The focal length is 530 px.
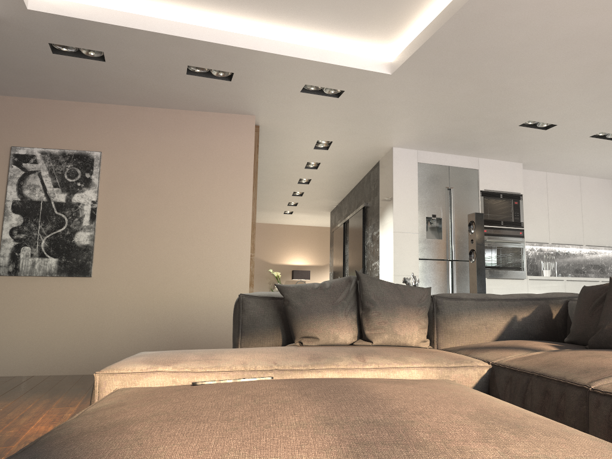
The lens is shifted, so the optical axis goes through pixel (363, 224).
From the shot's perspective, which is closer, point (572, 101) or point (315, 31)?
point (315, 31)

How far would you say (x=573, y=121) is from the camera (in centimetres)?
540

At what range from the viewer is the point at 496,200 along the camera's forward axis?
6.80m

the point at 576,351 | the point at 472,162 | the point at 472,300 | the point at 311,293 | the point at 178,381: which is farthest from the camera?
the point at 472,162

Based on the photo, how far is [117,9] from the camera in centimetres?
372

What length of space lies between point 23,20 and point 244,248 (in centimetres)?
251

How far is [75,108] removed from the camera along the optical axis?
16.2 ft

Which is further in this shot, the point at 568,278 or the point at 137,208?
the point at 568,278

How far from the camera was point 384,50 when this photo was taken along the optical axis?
432cm

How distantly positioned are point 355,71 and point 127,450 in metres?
3.86

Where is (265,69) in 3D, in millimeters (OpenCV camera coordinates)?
(-794, -1252, 4257)

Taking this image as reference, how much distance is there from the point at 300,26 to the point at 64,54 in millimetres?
1835

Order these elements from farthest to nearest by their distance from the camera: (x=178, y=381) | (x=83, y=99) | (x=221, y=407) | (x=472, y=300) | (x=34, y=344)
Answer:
(x=83, y=99) → (x=34, y=344) → (x=472, y=300) → (x=178, y=381) → (x=221, y=407)

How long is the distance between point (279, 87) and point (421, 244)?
2.64m

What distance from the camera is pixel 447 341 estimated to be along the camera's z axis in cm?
293

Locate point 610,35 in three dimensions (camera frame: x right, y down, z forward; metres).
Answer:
(1.73, -1.32, 3.69)

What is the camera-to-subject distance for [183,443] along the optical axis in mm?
793

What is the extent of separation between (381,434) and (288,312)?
1842 millimetres

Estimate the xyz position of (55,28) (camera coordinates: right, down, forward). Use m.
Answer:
(-2.13, -1.35, 3.63)

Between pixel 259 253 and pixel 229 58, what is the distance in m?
8.53

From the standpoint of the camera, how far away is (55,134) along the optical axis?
487cm

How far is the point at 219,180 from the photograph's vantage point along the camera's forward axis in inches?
202

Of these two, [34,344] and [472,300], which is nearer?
[472,300]
